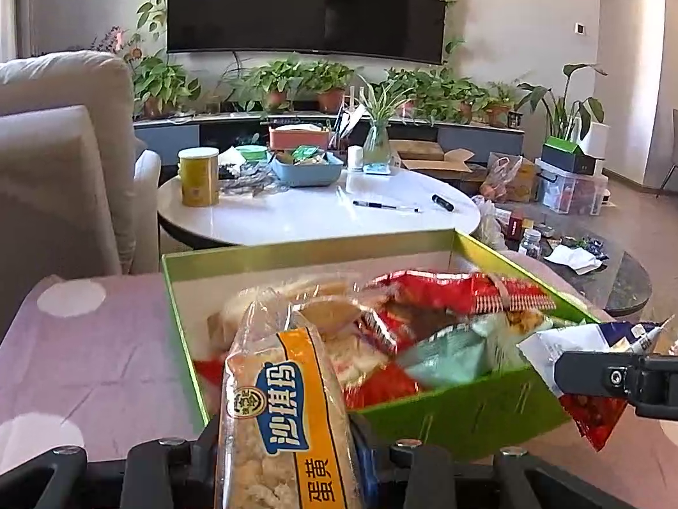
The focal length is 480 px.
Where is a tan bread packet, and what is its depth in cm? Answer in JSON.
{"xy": [286, 460], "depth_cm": 11.0}
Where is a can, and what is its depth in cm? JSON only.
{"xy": [197, 163], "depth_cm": 95.9}
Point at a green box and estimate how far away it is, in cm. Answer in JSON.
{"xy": [489, 414], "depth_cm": 25.2}
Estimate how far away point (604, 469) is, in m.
0.257
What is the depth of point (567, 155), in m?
2.338
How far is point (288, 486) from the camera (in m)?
0.105
